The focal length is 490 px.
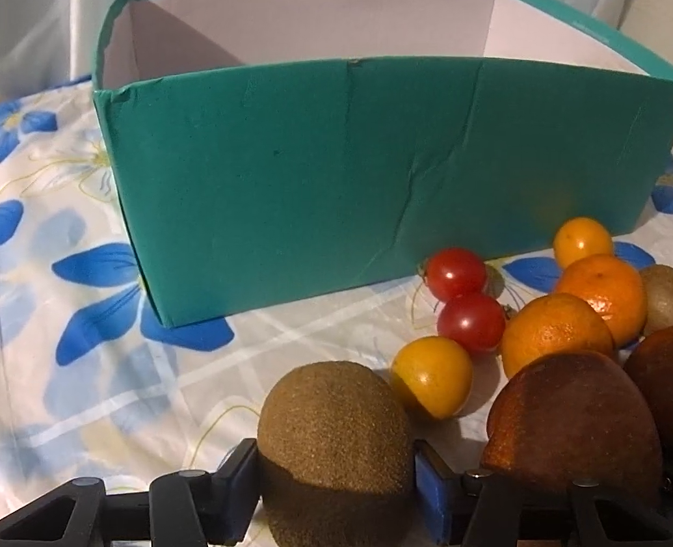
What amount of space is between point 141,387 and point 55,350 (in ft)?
0.16

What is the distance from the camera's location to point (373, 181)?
174 mm

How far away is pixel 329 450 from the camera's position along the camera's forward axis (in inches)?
4.69

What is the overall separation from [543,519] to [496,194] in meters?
0.15

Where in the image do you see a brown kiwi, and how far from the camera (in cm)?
(334, 445), 12.0 cm

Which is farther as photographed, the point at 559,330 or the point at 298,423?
the point at 559,330

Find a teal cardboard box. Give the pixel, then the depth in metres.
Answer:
[363,165], 0.167 metres

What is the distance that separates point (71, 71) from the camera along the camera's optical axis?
1.141 feet

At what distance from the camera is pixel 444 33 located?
34.8 centimetres

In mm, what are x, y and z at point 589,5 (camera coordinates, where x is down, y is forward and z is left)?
(-396, 552, -356)

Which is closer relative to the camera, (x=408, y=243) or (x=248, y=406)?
(x=248, y=406)

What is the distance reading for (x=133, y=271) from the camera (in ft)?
0.71

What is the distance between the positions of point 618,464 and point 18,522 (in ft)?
0.45

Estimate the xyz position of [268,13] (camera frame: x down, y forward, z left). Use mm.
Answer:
(-179, 297, 45)

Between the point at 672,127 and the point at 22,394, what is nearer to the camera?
the point at 22,394

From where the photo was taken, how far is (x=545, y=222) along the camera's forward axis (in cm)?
22.7

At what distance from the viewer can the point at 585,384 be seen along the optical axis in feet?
0.40

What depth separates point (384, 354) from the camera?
19.2 centimetres

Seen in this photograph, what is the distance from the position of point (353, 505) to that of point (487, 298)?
102 mm
